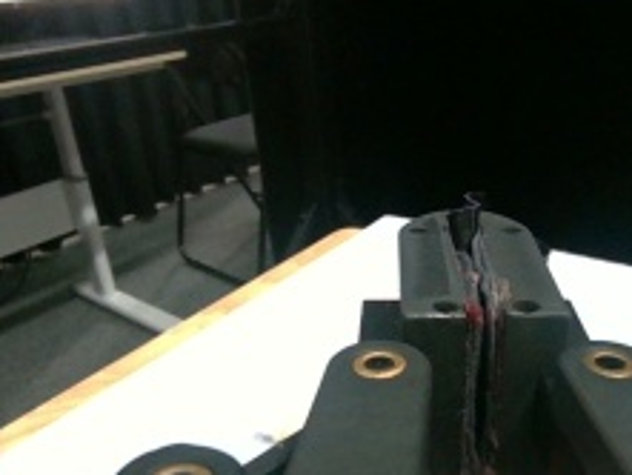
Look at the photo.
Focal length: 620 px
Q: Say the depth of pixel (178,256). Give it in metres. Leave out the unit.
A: 2.28
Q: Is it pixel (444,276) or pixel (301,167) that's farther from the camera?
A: pixel (301,167)
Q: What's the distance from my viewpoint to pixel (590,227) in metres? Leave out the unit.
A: 1.29
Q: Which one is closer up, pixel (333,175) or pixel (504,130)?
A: pixel (504,130)
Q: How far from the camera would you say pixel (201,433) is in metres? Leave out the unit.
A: 0.45
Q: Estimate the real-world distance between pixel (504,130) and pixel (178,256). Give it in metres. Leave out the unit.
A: 1.32
